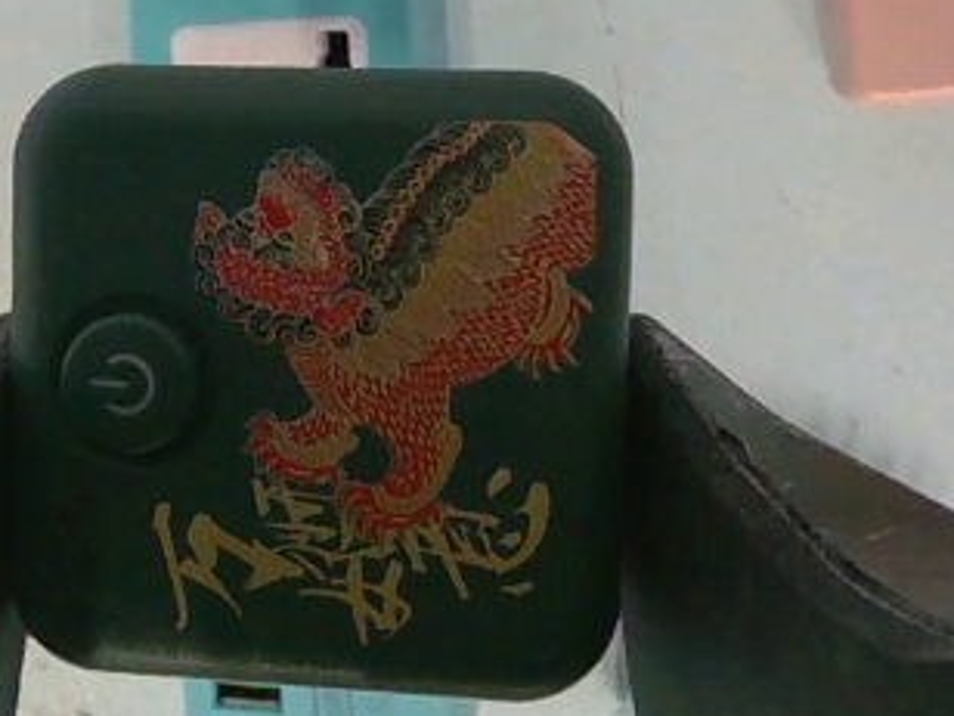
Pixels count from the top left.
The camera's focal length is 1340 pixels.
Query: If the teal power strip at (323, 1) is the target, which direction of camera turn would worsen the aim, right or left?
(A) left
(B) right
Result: (B) right
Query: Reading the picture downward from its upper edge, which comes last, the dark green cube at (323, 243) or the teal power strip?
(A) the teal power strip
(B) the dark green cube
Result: (B) the dark green cube
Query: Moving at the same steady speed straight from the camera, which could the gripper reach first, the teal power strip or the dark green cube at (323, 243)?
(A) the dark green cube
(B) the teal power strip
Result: (A) the dark green cube
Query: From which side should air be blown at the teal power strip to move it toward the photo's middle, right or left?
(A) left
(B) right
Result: (A) left
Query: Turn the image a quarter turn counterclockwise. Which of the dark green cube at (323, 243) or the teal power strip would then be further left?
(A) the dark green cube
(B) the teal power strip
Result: (B) the teal power strip
